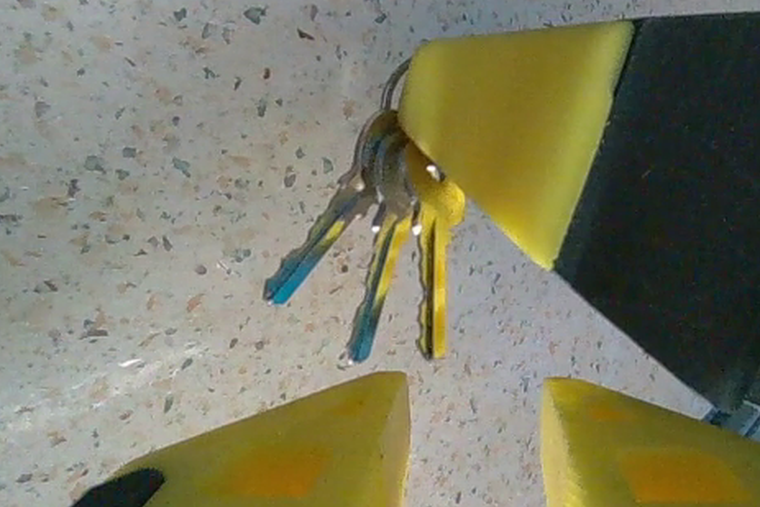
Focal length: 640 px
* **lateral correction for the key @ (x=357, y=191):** left
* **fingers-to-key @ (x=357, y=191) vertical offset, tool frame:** 0.02 m up
